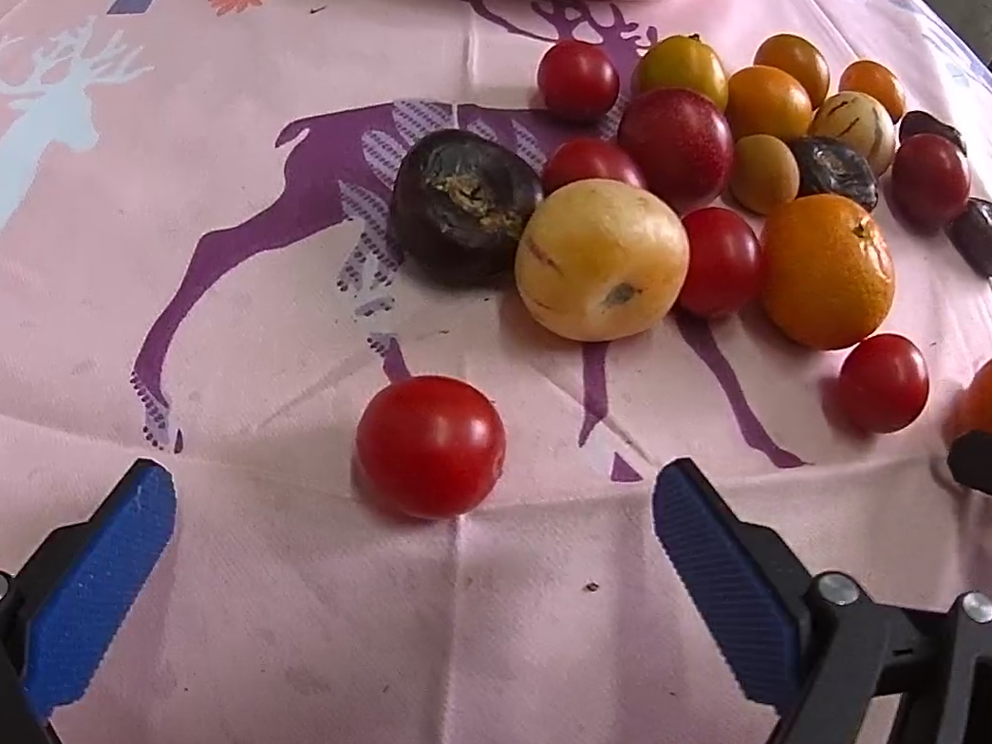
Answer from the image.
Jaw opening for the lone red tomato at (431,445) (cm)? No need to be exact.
3
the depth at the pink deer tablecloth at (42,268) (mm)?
155
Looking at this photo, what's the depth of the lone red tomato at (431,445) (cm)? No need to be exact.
11
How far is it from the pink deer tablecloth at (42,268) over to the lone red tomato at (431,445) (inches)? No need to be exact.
5
